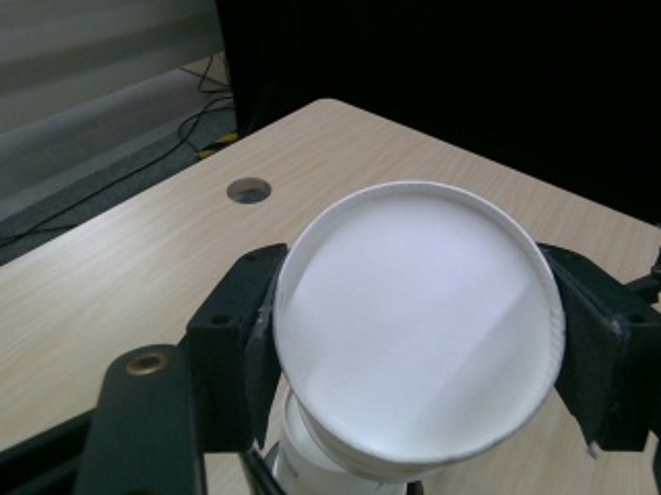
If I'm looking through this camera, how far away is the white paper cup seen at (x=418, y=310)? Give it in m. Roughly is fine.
Approximately 0.08 m
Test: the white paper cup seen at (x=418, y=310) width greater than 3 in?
No
